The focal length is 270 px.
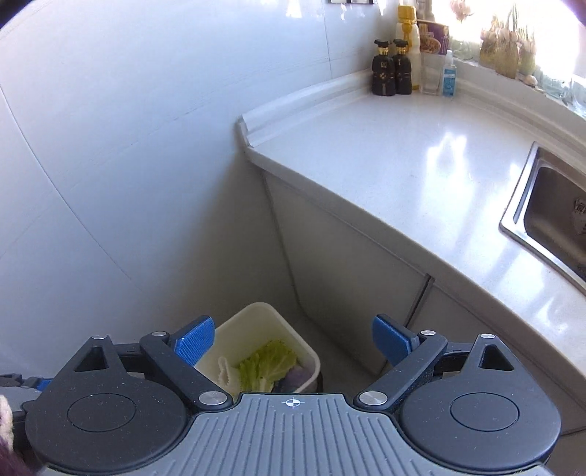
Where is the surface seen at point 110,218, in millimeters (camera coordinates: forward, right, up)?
(387, -308, 62)

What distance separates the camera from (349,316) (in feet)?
2.19

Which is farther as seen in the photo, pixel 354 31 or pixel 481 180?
pixel 354 31

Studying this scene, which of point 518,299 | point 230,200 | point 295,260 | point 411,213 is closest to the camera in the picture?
point 518,299

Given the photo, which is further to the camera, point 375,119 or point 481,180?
point 375,119

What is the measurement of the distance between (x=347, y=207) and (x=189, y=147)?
27.8 cm

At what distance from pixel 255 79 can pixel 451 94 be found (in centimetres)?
51.1

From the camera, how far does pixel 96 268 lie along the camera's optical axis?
0.41 metres

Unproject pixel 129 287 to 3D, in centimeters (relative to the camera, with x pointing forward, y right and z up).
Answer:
(48.0, -32.9, -6.3)

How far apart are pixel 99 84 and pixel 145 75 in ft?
0.23

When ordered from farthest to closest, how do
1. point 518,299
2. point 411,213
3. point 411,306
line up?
point 411,306 > point 411,213 > point 518,299

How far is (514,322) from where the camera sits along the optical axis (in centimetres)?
23.5

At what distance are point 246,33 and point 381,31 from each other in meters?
0.40

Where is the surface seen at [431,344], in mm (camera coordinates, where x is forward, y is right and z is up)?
(79, 44, -29)

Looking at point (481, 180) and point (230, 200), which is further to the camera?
point (230, 200)

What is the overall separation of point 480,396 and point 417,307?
39.2 centimetres

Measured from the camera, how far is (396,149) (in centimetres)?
41.3

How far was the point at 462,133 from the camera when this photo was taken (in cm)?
43.7

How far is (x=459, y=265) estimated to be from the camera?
10.82 inches

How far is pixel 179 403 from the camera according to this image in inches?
2.04

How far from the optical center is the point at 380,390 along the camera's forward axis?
59mm

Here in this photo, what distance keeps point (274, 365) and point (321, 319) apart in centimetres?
30.3

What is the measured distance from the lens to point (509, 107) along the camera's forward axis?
460mm
